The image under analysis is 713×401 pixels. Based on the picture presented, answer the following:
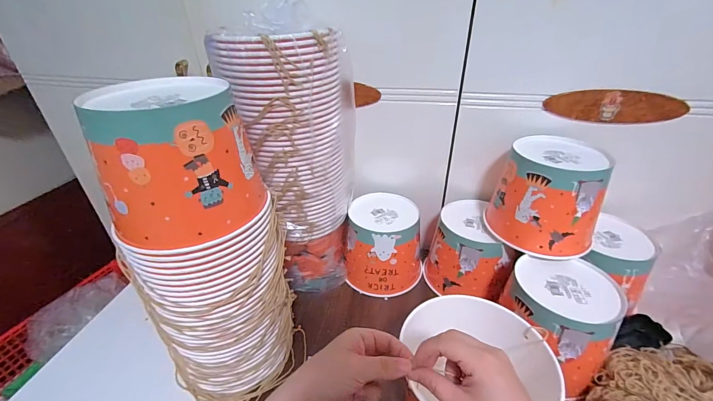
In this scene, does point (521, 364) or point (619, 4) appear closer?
point (521, 364)

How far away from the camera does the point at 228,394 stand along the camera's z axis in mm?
434

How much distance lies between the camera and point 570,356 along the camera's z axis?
1.319ft

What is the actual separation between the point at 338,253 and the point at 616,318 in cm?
41.0

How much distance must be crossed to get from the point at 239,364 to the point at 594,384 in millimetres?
466

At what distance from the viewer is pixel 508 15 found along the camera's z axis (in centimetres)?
77.0

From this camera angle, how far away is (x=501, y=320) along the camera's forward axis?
15.48 inches

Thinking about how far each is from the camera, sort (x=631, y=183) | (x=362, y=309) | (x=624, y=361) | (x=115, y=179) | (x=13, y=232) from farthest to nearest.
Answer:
(x=13, y=232) → (x=631, y=183) → (x=362, y=309) → (x=624, y=361) → (x=115, y=179)

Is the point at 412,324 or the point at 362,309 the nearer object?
the point at 412,324

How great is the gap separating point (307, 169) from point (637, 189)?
0.654 m

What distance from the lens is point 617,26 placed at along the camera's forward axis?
651mm

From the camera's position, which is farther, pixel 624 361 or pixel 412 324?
pixel 624 361

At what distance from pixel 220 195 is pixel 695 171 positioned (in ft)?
2.510

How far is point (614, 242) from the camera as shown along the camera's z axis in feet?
1.710

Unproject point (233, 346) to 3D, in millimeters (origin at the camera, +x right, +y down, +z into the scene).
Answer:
(-152, 182, 397)

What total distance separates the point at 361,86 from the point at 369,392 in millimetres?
446

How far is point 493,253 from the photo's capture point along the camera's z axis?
516 mm

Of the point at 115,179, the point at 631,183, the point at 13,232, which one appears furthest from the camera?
the point at 13,232

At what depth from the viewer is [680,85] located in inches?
23.42

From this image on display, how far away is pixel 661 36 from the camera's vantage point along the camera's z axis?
0.602 metres

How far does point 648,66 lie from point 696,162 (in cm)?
21.5

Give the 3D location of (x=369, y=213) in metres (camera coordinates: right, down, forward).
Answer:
(0.025, 0.024, 0.599)

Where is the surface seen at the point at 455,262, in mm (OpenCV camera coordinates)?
(169, 105, 545)
